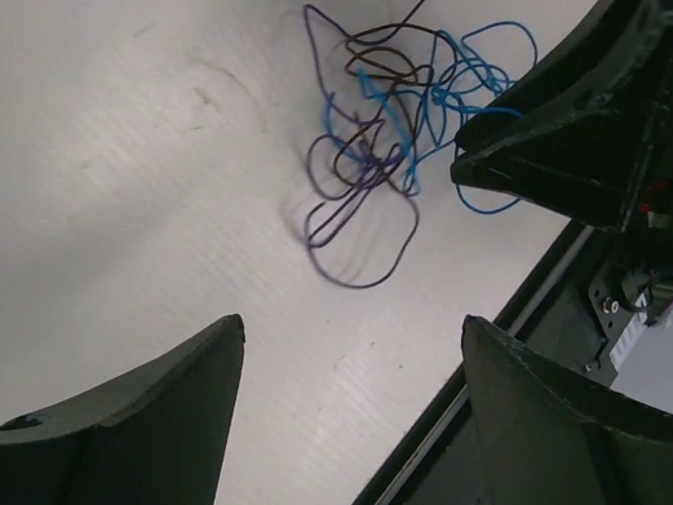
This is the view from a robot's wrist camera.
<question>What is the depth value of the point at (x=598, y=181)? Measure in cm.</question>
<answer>Looks like 20.5 cm.</answer>
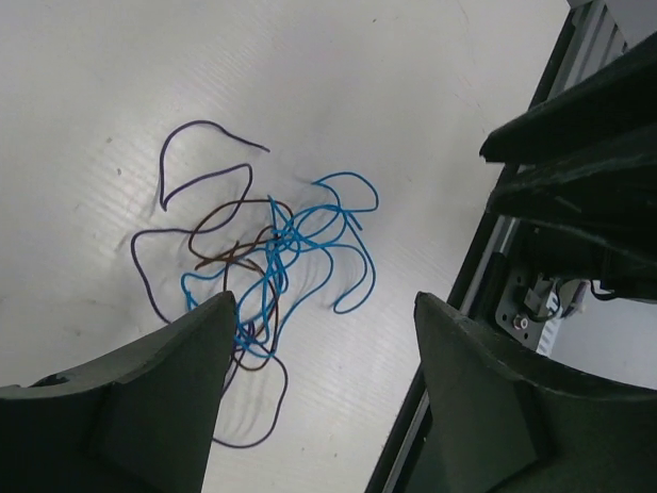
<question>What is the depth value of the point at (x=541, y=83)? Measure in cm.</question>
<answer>Looks like 42.5 cm.</answer>
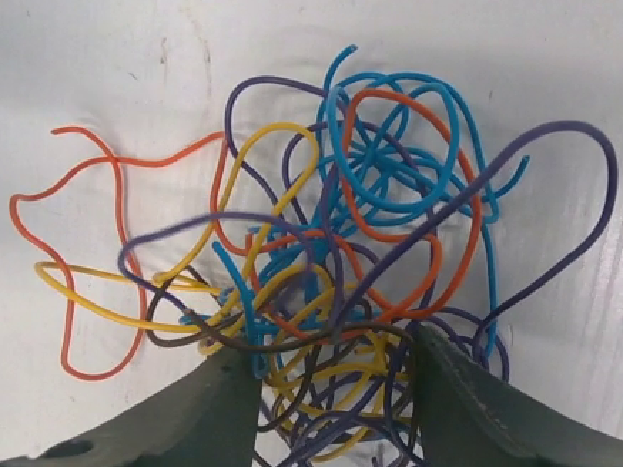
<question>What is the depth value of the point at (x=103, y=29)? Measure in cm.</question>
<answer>Looks like 19.7 cm.</answer>
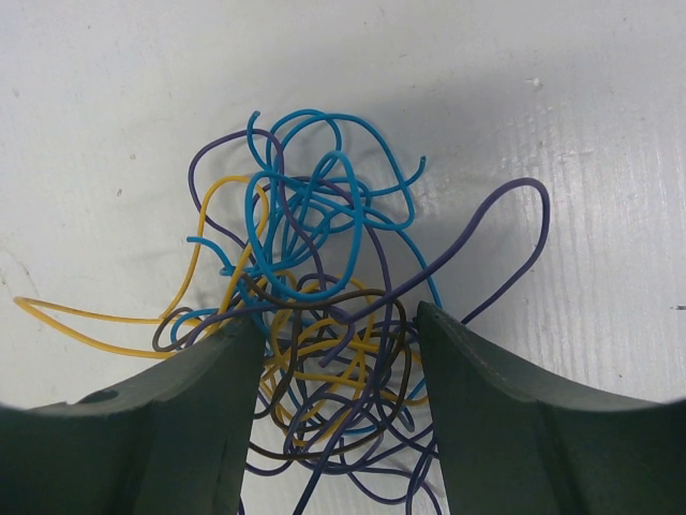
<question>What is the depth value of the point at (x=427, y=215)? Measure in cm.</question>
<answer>Looks like 14.6 cm.</answer>
